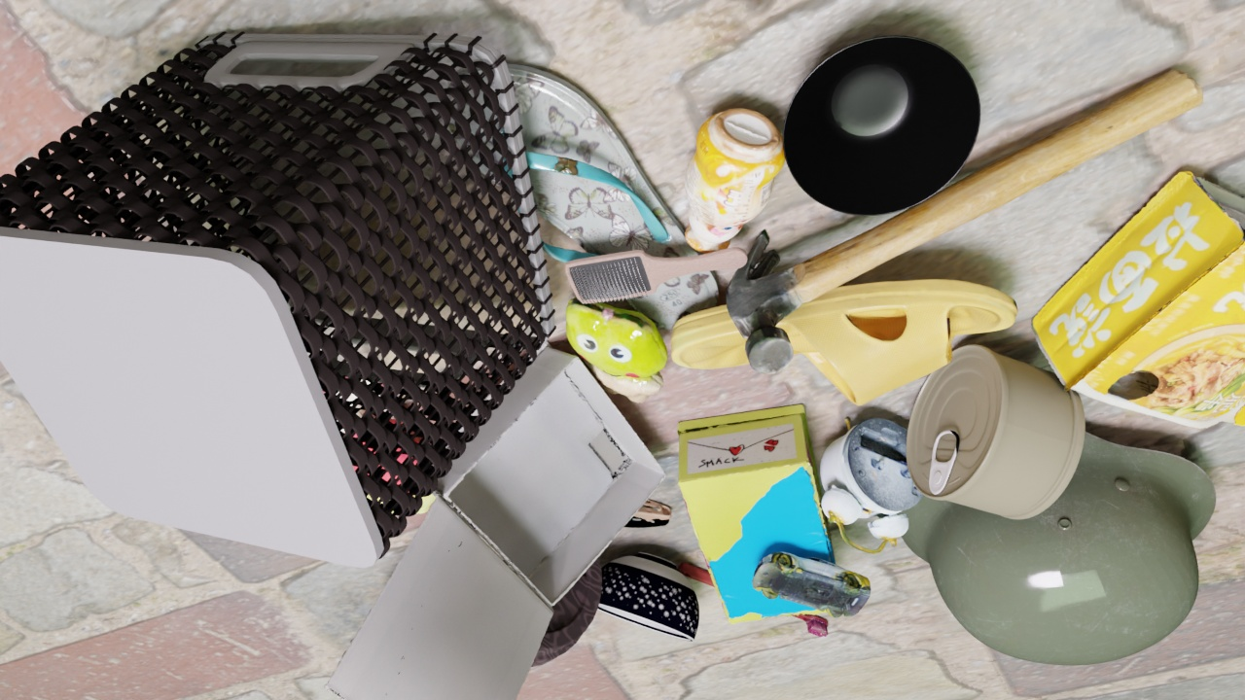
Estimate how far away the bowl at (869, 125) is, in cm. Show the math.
Edges: (784, 125), (978, 125)
Actual span parallel to the image plane ≈ 13.0 cm
Apparent span = 978 − 784 = 194 px
Focal length ≈ 890 px
Distance = focal length × actual span / apparent span = 890 × 13.0 / 194 = 59.6 cm
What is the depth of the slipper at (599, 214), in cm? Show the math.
Edges: (509, 64), (678, 320)
Actual span parallel to the image plane ≈ 22.7 cm
Apparent span = √((678 − 509)² + (320 − 64)²) = 307 px
Distance = focal length × actual span / apparent span = 890 × 22.7 / 307 = 65.8 cm
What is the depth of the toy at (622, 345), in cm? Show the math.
Edges: (570, 345), (666, 346)
Actual span parallel to the image plane ≈ 8.0 cm
Apparent span = √((666 − 570)² + (346 − 345)²) = 96 px
Distance = focal length × actual span / apparent span = 890 × 8.0 / 96 = 74.2 cm
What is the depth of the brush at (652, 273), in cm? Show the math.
Edges: (569, 283), (747, 258)
Actual span parallel to the image plane ≈ 13.5 cm
Apparent span = √((747 − 569)² + (283 − 258)²) = 180 px
Distance = focal length × actual span / apparent span = 890 × 13.5 / 180 = 66.8 cm
